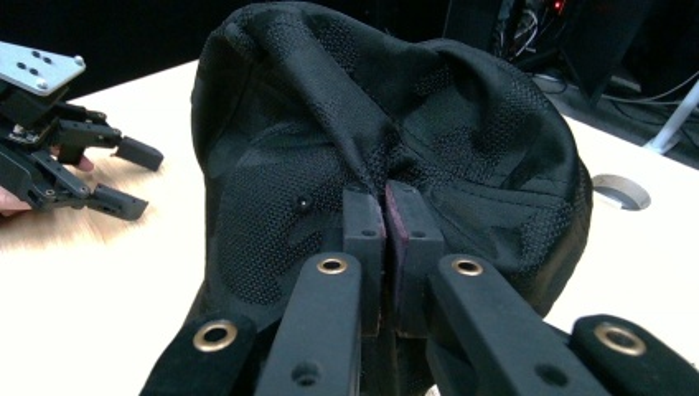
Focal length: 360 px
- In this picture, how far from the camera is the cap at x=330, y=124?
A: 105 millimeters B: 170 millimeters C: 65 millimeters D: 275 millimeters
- A
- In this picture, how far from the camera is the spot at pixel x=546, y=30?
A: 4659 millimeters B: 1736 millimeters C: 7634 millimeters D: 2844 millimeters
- B
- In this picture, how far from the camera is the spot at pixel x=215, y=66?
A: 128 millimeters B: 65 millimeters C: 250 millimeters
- A
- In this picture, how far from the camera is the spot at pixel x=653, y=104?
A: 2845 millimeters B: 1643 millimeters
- B
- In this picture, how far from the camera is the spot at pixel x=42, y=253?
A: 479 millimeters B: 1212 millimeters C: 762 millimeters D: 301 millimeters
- D
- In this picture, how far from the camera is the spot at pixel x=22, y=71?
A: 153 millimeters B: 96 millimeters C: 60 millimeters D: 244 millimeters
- D
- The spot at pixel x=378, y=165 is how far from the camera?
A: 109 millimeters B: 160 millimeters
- A
